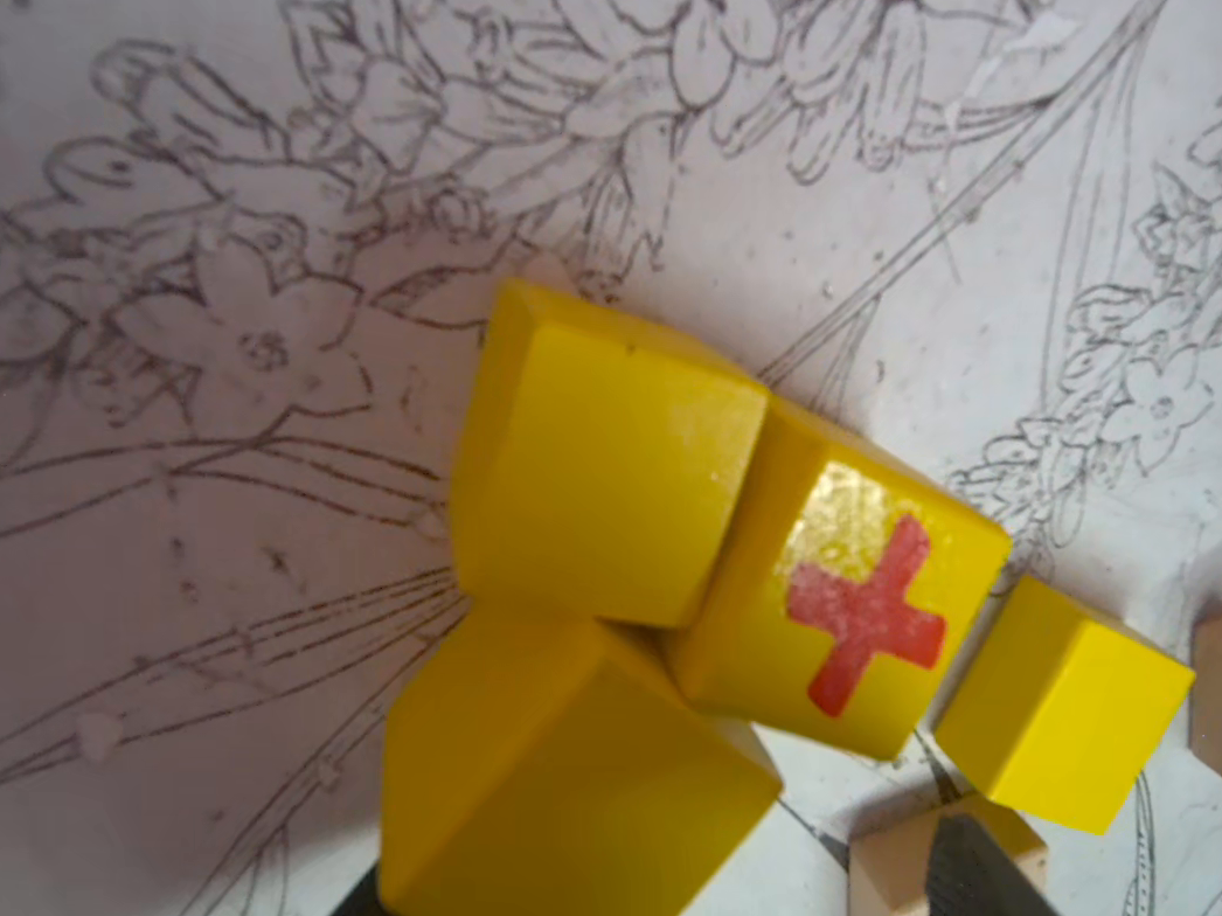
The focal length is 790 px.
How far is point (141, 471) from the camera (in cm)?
8.3
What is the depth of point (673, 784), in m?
0.079
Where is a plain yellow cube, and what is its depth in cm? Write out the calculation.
Pixel: (1070, 696)
Opposite edges: (1007, 806), (1113, 620)
Size in pixels = √((1113 - 1007)² + (806 - 620)²) = 214 px
Physical size ≈ 3.1 cm
Depth = focal length × physical size / size in pixels = 790 × 3.1 / 214 = 11.4 cm
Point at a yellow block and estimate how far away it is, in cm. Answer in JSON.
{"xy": [571, 798], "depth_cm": 7.6}
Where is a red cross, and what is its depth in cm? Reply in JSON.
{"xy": [875, 623], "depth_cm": 8.4}
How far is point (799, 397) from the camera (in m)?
0.108
